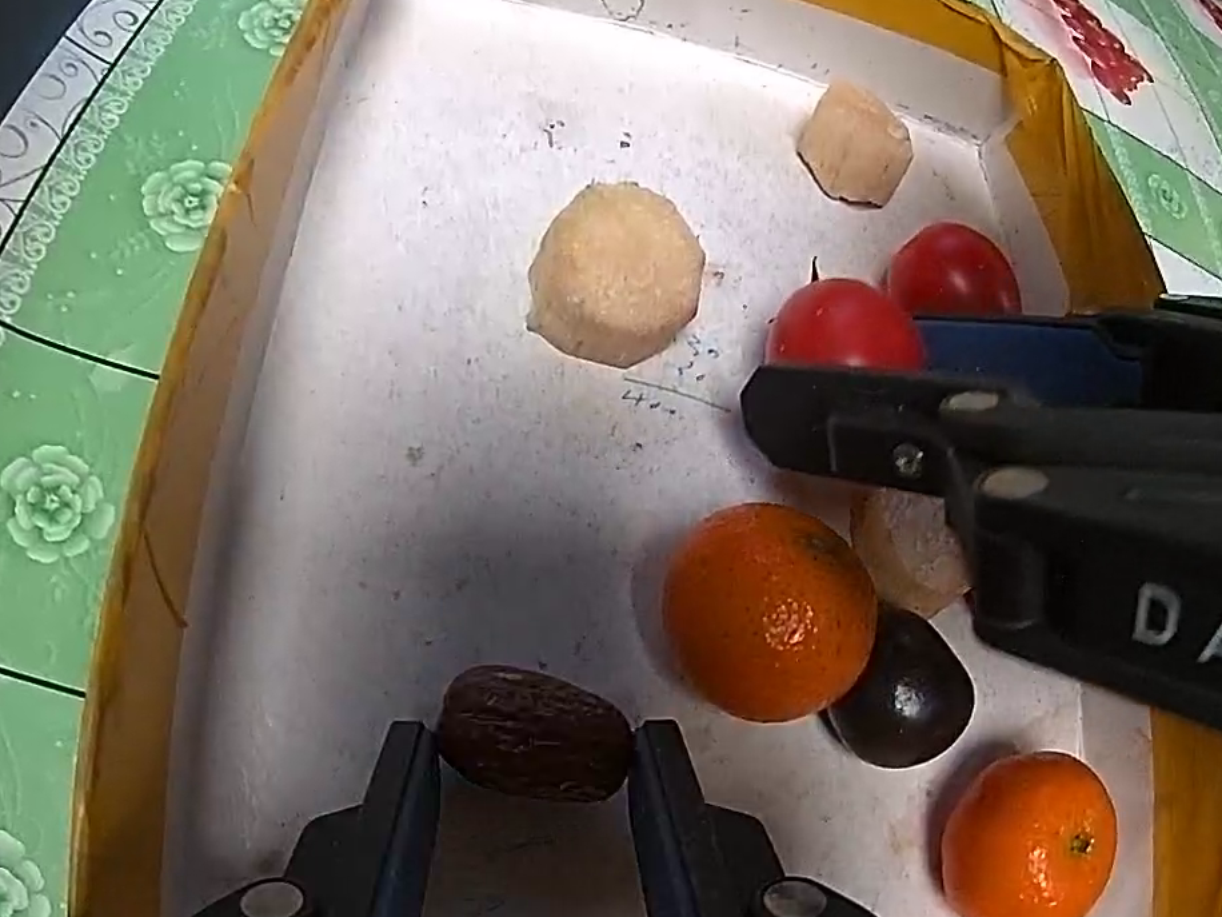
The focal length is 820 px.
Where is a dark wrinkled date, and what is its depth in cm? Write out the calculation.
Location: (535, 733)
Edges: (524, 799), (545, 673)
Size in pixels = sqrt((545 - 524)**2 + (799 - 673)**2) = 128 px
Actual size ~ 1.9 cm
Distance from the camera = focal length * actual size / size in pixels = 820 * 1.9 / 128 = 12.2 cm
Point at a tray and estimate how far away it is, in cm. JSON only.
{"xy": [252, 299], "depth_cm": 12.8}
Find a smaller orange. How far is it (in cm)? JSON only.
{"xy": [1029, 844], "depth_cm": 11.4}
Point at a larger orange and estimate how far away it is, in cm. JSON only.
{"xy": [769, 613], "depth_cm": 11.5}
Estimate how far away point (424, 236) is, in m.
0.15
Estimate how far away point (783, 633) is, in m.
0.12
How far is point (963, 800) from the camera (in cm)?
13.0
